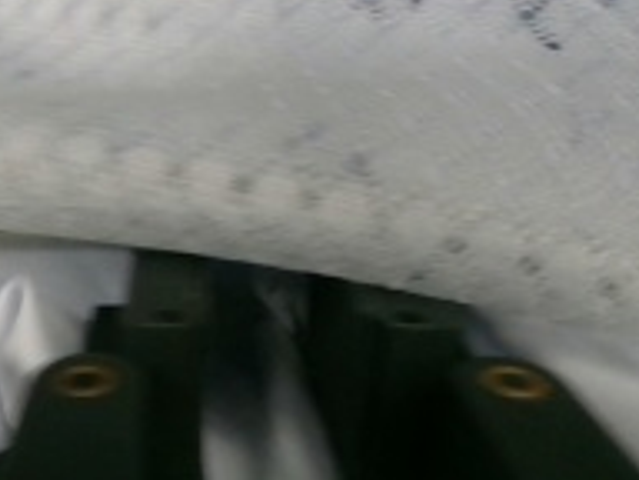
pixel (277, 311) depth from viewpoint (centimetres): 9.5
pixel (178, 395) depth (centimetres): 7.3
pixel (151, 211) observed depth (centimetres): 7.9
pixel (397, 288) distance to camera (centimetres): 8.6
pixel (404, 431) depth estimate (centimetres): 7.7
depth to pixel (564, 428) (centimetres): 6.6
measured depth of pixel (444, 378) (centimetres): 7.5
